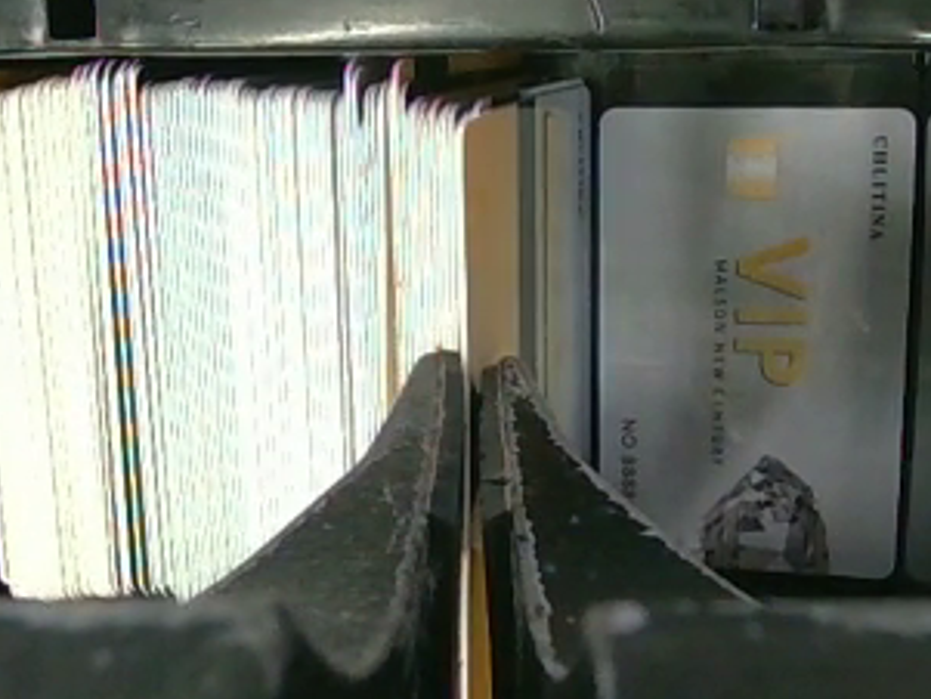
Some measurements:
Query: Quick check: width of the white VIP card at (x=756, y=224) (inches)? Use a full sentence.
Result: In reality, the white VIP card at (x=756, y=224) is 2.0 in wide.
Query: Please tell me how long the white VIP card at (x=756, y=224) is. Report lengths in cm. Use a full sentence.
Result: End to end, the white VIP card at (x=756, y=224) spans about 8.1 cm.
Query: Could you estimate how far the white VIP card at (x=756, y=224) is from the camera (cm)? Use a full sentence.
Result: The white VIP card at (x=756, y=224) sits 20.5 cm from the camera.
